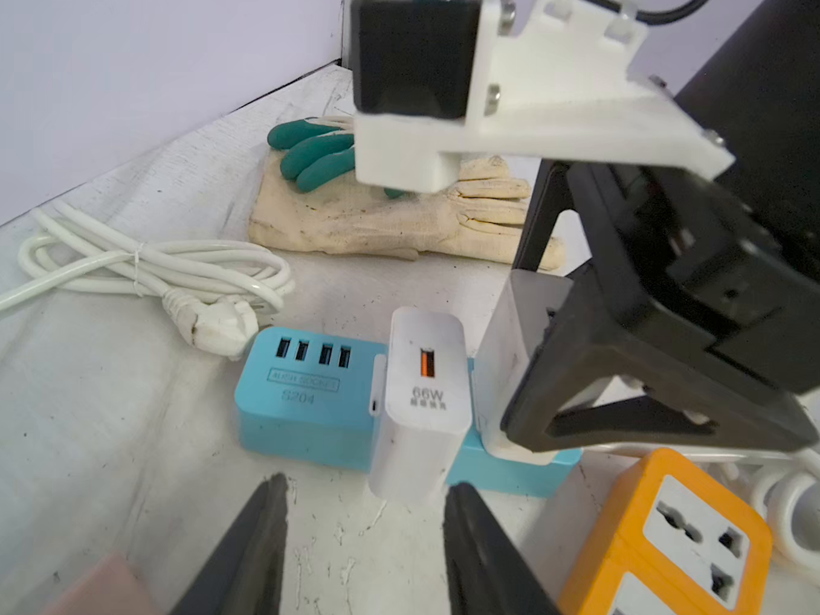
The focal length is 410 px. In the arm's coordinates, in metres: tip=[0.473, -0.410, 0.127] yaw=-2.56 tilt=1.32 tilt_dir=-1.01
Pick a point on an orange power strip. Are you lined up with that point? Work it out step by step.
Orange power strip: at (672, 544)
Going straight down, the gripper lands at: (358, 614)
Gap right in the image ≈ 0.125 m
Gap up in the image ≈ 0.016 m
Image right, in the arm's axes = (cos(yaw), sin(yaw)) = (cos(-2.56), sin(-2.56)) = (-0.836, -0.549)
Image up, in the arm's axes = (-sin(yaw), cos(yaw)) = (0.549, -0.836)
Move = gap right × image right + gap up × image up = 0.125 × (-0.836, -0.549) + 0.016 × (0.549, -0.836) = (-0.096, -0.082) m
New position = tip + move = (0.473, -0.410) + (-0.096, -0.082) = (0.377, -0.492) m
Distance to move = √((-0.096)² + (-0.082)²) = 0.126 m
Lined up (within 0.02 m)? 0.126 ≥ 0.02, so no
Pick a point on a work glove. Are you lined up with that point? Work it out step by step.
Work glove: at (367, 217)
Going straight down, the gripper lands at: (358, 614)
Gap right in the image ≈ 0.002 m
Gap up in the image ≈ 0.226 m
Image right, in the arm's axes = (cos(yaw), sin(yaw)) = (cos(-2.56), sin(-2.56)) = (-0.836, -0.549)
Image up, in the arm's axes = (-sin(yaw), cos(yaw)) = (0.549, -0.836)
Move = gap right × image right + gap up × image up = 0.002 × (-0.836, -0.549) + 0.226 × (0.549, -0.836) = (0.122, -0.190) m
New position = tip + move = (0.473, -0.410) + (0.122, -0.190) = (0.595, -0.600) m
Distance to move = √(0.122² + (-0.190)²) = 0.226 m
Lined up (within 0.02 m)? 0.226 ≥ 0.02, so no
